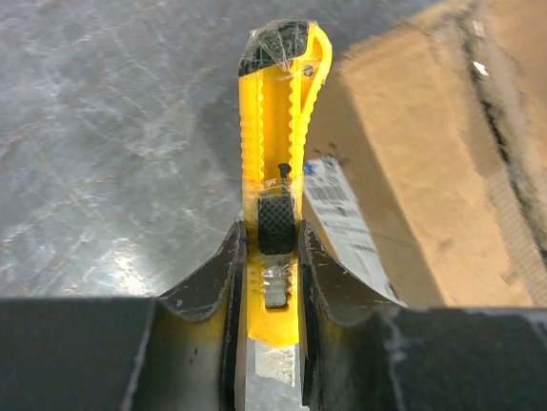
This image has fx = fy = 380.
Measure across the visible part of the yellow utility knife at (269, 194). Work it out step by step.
Actual span ≈ 12.4 cm
Endpoints: (252, 338), (290, 20)
Apparent span = √((290 − 252)² + (338 − 20)²) = 320 px
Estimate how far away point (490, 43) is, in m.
0.202
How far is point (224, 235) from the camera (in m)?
0.339
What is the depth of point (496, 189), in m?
0.204
